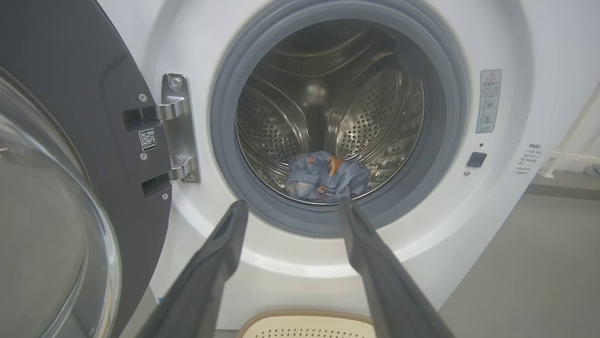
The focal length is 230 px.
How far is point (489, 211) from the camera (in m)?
0.33
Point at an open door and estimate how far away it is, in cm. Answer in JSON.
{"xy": [70, 141], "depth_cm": 15.6}
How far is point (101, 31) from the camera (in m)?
0.15
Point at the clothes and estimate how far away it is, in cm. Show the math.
Pixel: (328, 176)
Edge pixels: (289, 171), (368, 183)
Span in pixels = √((368 - 289)² + (183 - 171)²) = 80 px
Real span ≈ 15.5 cm
Depth = focal length · real span / span in pixels = 230 · 15.5 / 80 = 44.6 cm
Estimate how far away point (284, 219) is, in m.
0.35
